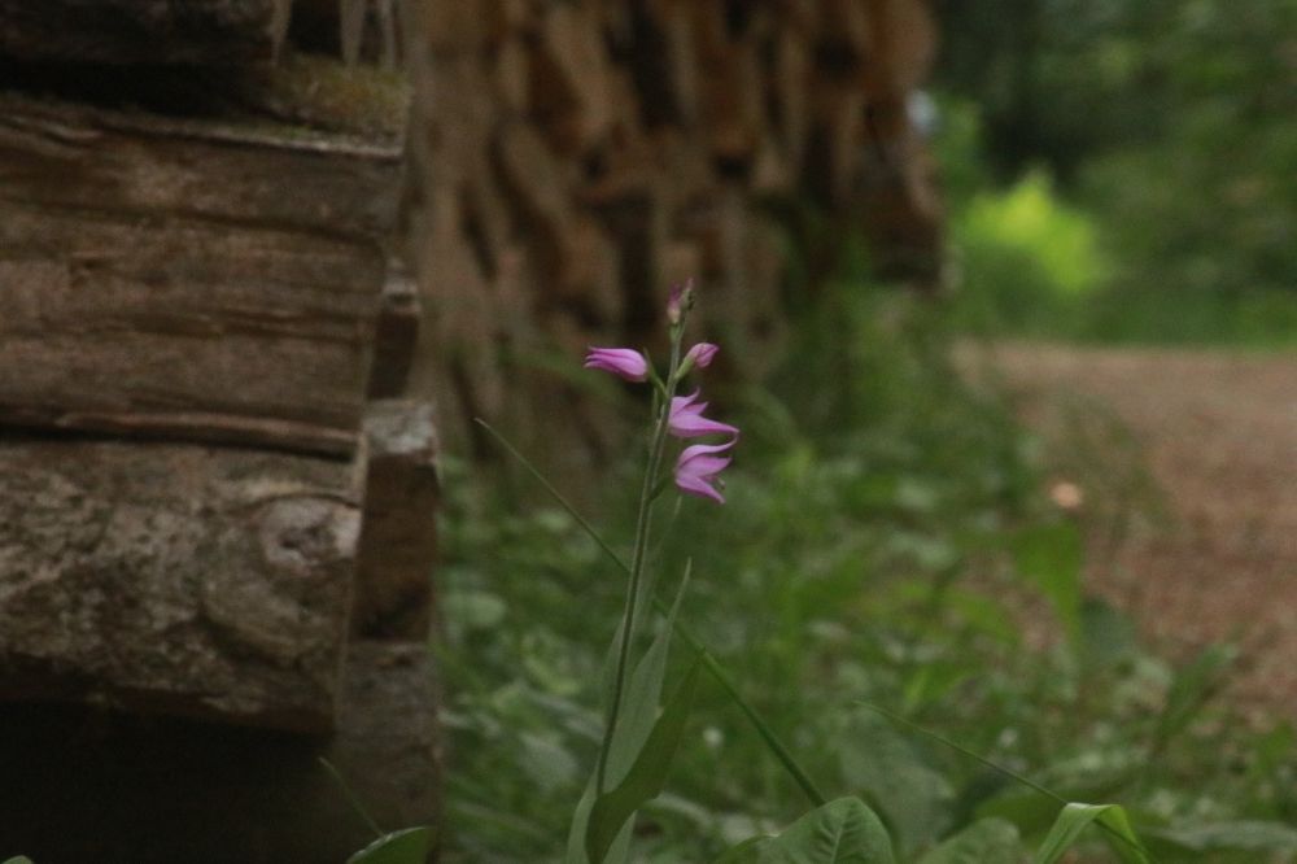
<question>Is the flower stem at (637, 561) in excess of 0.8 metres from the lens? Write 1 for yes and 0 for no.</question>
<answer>1</answer>
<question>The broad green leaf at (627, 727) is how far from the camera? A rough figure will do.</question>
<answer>The depth is 1.4 metres.</answer>
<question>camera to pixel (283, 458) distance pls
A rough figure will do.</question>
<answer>It's about 1.5 metres away.</answer>
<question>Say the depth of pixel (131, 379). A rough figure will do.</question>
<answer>Somewhere near 1.5 metres.</answer>
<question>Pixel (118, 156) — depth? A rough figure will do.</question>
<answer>Roughly 1.5 metres from the viewpoint.</answer>
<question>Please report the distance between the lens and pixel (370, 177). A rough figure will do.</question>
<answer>Looks like 1.5 metres.</answer>
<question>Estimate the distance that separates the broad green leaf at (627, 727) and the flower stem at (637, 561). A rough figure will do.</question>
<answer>Estimated: 0.1 metres.</answer>
